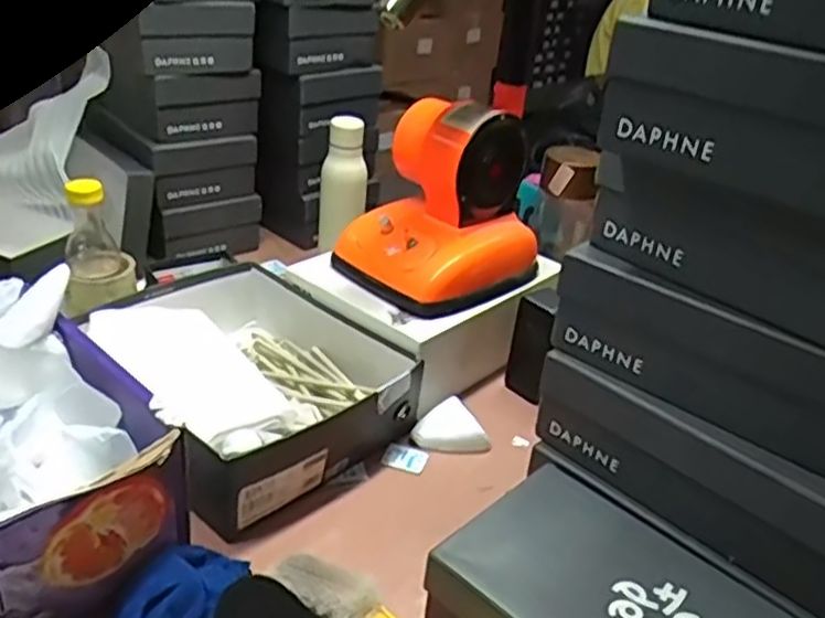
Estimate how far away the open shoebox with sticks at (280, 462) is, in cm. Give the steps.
Edge pixels: (185, 462), (422, 366)
True span ≈ 28.1 cm
Span in pixels = √((422 − 185)² + (462 − 366)²) = 256 px
Focal length ≈ 770 px
Distance from the camera = focal length × true span / span in pixels = 770 × 28.1 / 256 = 84.5 cm
